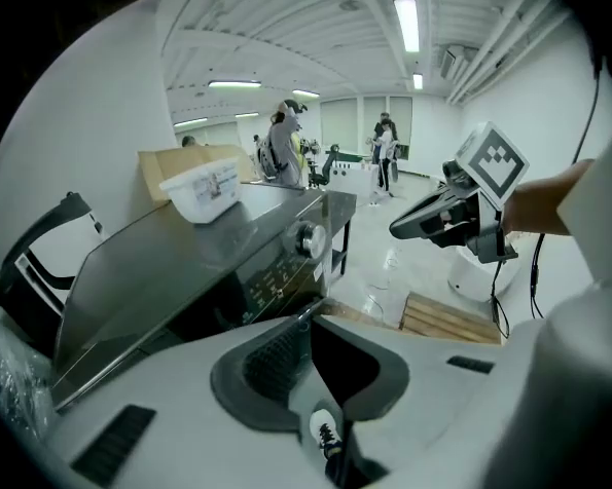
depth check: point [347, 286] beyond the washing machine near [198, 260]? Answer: Yes
